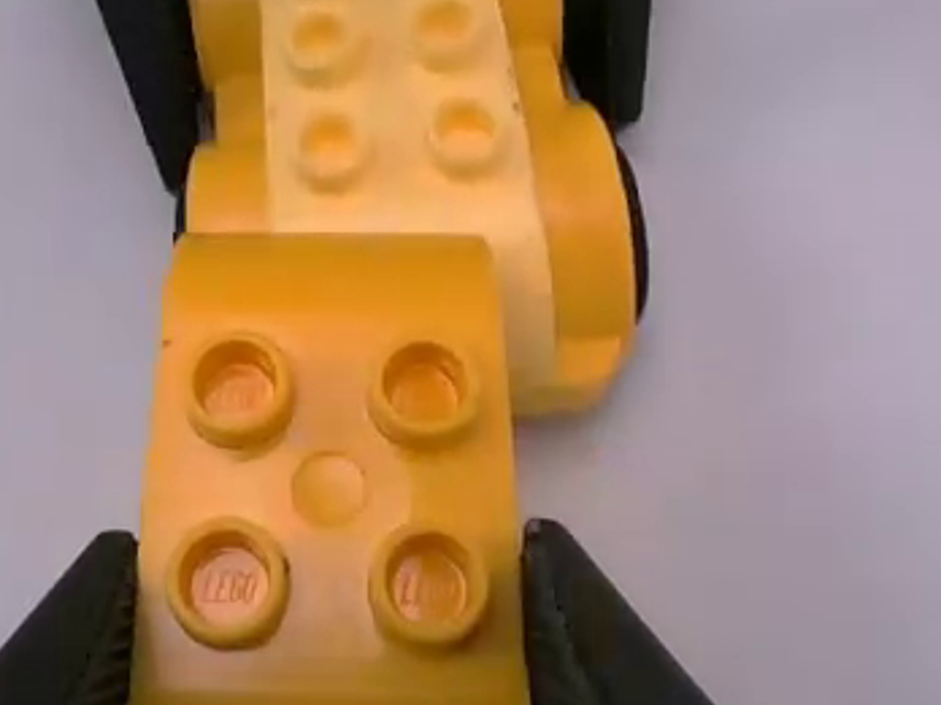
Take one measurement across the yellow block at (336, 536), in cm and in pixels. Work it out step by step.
True span: about 3.1 cm
Endpoints: (141, 536), (517, 536)
Span in the image = 517 - 141 = 376 px
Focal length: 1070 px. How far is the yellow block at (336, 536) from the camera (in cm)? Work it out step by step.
Distance = focal length * true span / span in the image = 1070 * 3.1 / 376 = 8.8 cm
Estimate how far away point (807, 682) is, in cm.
12.9
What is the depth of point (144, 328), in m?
0.16
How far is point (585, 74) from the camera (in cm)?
16.4
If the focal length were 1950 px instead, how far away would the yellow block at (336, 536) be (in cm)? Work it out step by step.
Distance = focal length * true span / span in the image = 1950 * 3.1 / 376 = 16.1 cm
